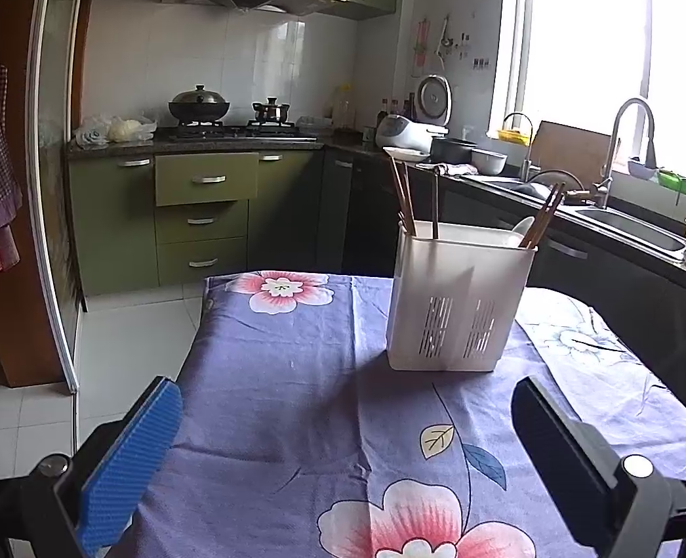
Q1. is the table at pixel (284, 385) further away than 0.54 metres from cam
A1. no

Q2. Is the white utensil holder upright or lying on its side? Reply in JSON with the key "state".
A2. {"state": "upright"}

Q3. Depth-wise, the point at (359, 85) or the point at (464, 482): which comes first?
A3. point at (464, 482)

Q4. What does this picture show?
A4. A kitchen with green cabinets, a stove and a sink, seen past two gripper fingers over a table with a purple floral cloth and a white utensil holder.

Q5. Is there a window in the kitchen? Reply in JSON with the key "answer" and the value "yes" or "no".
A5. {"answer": "yes"}

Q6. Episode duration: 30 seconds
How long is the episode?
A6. 30 seconds

